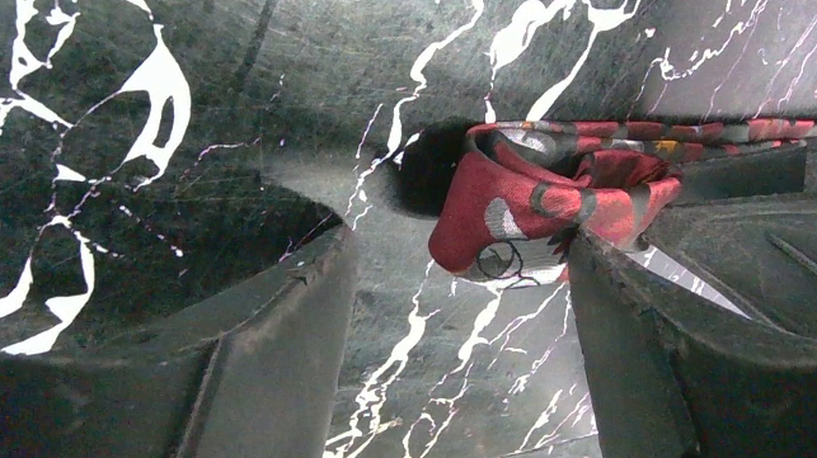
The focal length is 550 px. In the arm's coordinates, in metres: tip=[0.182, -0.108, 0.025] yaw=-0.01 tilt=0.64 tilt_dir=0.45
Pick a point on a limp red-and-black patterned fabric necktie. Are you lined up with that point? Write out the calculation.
Limp red-and-black patterned fabric necktie: pixel (550, 176)
Where the gripper would land if lowered vertically: (459, 235)
Offset right in the image ≈ 0.022 m
Offset up in the image ≈ 0.018 m
Image right, in the arm's axes = (cos(yaw), sin(yaw)) = (cos(-0.01), sin(-0.01)) = (1.000, -0.010)
Image up, in the arm's axes = (-sin(yaw), cos(yaw)) = (0.010, 1.000)
Move = offset right × image right + offset up × image up = 0.022 × (1.000, -0.010) + 0.018 × (0.010, 1.000) = (0.022, 0.018) m
New position = tip + move = (0.182, -0.108) + (0.022, 0.018) = (0.204, -0.090) m
Length of the move = √(0.022² + 0.018²) = 0.028 m
Lined up (within 0.02 m)? 0.028 ≥ 0.02, so no
